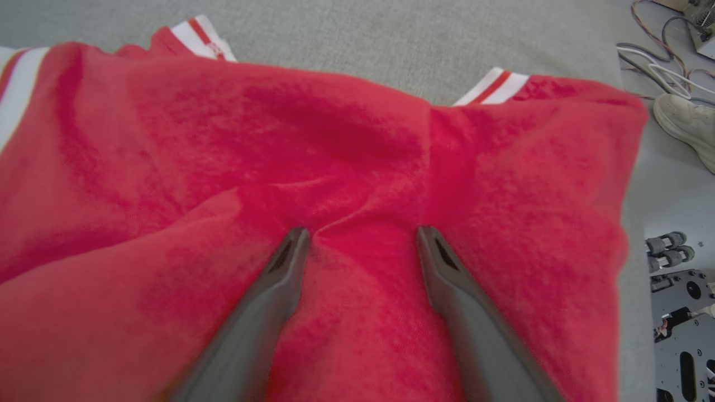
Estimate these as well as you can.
Let me know how far beyond point (439, 92) point (610, 38) sits along the viewing direction.
A. 2.6 cm
B. 4.9 cm
B. 4.9 cm

How far away from the viewer does point (606, 77) sit?
A. 38.5 cm
B. 17.7 cm
C. 8.2 cm
B. 17.7 cm

What distance separates point (640, 73) from the camera?
A. 158.6 cm
B. 74.2 cm
B. 74.2 cm

From the camera, how far is point (654, 80)?
A. 72.9 cm
B. 45.7 cm
A. 72.9 cm

Between point (430, 91) and point (586, 66), which is at greater depth?
A. point (430, 91)
B. point (586, 66)
B. point (586, 66)

Estimate the distance that separates point (610, 38) and point (430, 91).
A. 30.9 cm
B. 54.4 cm
C. 17.6 cm
D. 10.0 cm
C. 17.6 cm

